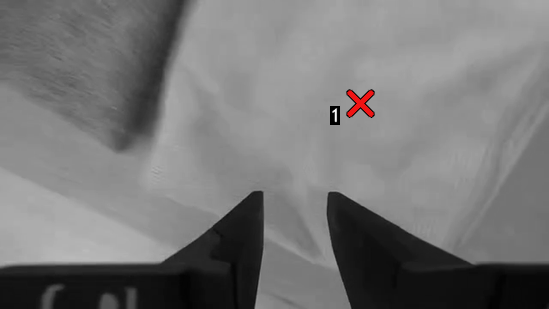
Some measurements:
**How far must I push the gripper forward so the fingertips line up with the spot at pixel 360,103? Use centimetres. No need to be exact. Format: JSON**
{"estimate_cm": 4}

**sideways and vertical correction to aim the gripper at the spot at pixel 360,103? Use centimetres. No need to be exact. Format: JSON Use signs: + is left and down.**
{"left_cm": -3, "down_cm": -3}

